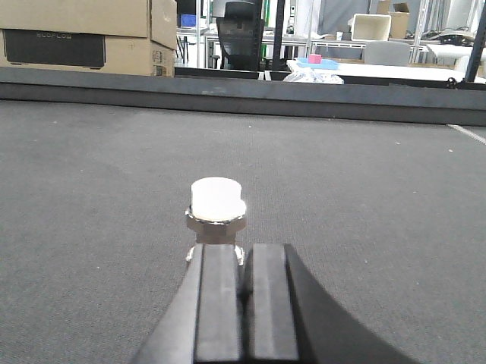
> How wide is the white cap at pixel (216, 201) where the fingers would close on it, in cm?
Looks like 3.7 centimetres.
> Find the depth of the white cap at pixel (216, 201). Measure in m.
0.279 metres, roughly.
